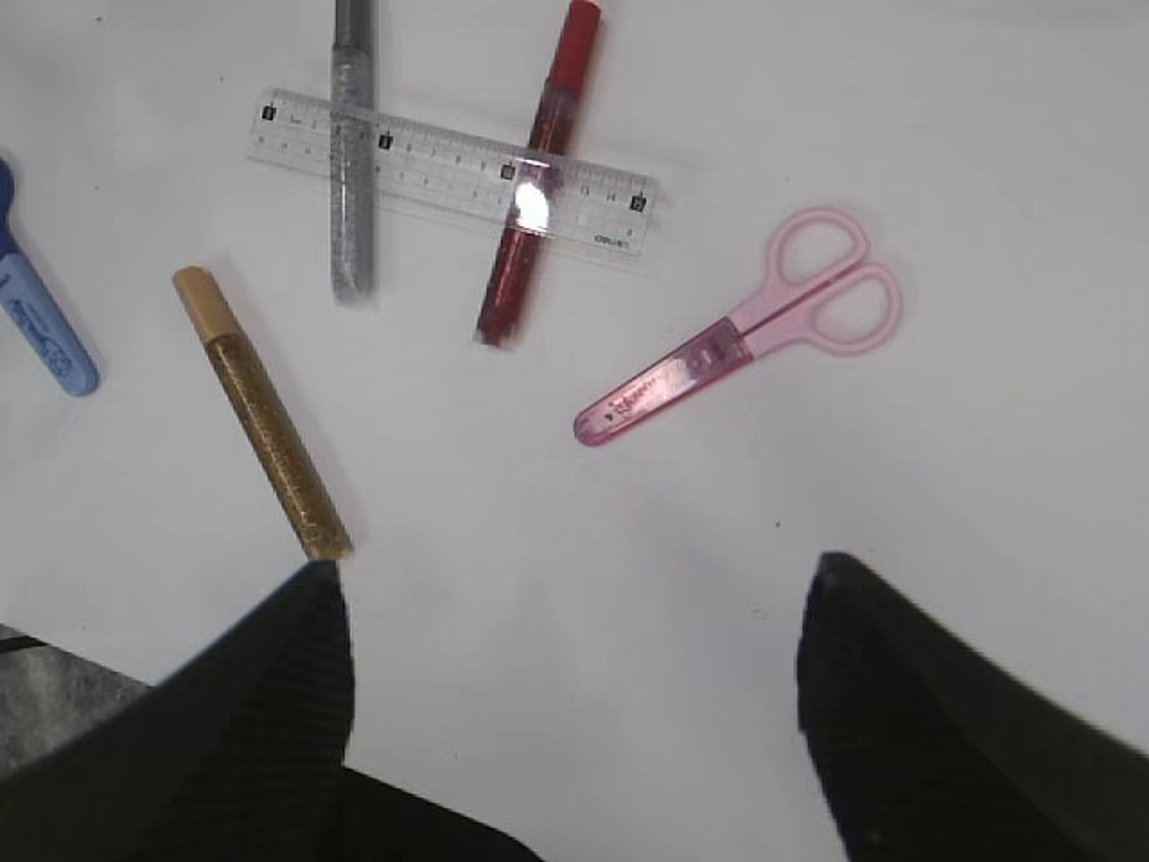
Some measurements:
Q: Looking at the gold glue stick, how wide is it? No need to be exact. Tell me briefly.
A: roughly 16 millimeters
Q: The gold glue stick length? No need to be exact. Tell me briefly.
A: Approximately 130 millimeters.
